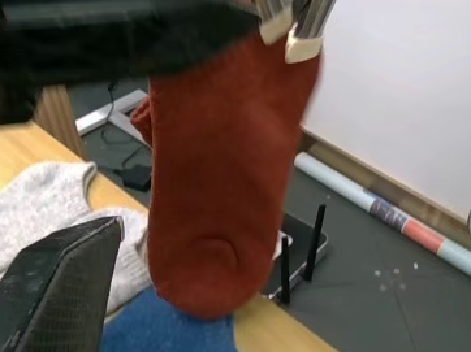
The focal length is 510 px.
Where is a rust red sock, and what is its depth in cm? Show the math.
Position in the image: (223, 163)
Opposite edges: (153, 155), (286, 188)
Size in the image = sqrt((286 - 153)^2 + (188 - 155)^2) = 137 px
Real size ≈ 7.6 cm
Distance from the camera = focal length * real size / size in the image = 510 * 7.6 / 137 = 28.3 cm
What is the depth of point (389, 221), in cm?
125.3
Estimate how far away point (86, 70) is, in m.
0.146
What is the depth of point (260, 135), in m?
0.251
